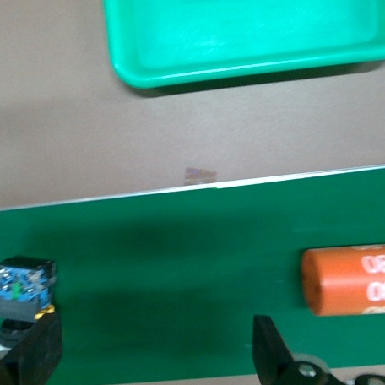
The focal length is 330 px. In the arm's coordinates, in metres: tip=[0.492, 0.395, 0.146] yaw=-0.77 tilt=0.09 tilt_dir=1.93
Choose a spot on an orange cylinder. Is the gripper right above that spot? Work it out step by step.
Orange cylinder: pixel (375, 279)
Spot straight below the gripper: (175, 274)
Offset right in the image: about 0.133 m
Offset up in the image: about 0.005 m
Image right, in the arm's axes = (cos(yaw), sin(yaw)) = (cos(-0.77), sin(-0.77)) = (0.718, -0.696)
Image up, in the arm's axes = (-sin(yaw), cos(yaw)) = (0.696, 0.718)
Move = offset right * image right + offset up * image up = 0.133 * (0.718, -0.696) + 0.005 * (0.696, 0.718) = (0.099, -0.089) m
Goal = tip + move = (0.492, 0.395) + (0.099, -0.089) = (0.591, 0.306) m
Distance to move = sqrt(0.099^2 + (-0.089)^2) = 0.133 m
Lined up (within 0.02 m)? 0.133 >= 0.02, so no
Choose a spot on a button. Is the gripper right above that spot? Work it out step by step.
Button: pixel (22, 292)
Spot straight below the gripper: (175, 274)
Offset right in the image: about -0.106 m
Offset up in the image: about -0.007 m
Image right, in the arm's axes = (cos(yaw), sin(yaw)) = (cos(-0.77), sin(-0.77)) = (0.718, -0.696)
Image up, in the arm's axes = (-sin(yaw), cos(yaw)) = (0.696, 0.718)
Move = offset right * image right + offset up * image up = -0.106 * (0.718, -0.696) + (-0.007) * (0.696, 0.718) = (-0.081, 0.069) m
Goal = tip + move = (0.492, 0.395) + (-0.081, 0.069) = (0.411, 0.464) m
Distance to move = sqrt((-0.081)^2 + 0.069^2) = 0.106 m
Lined up (within 0.02 m)? 0.106 >= 0.02, so no
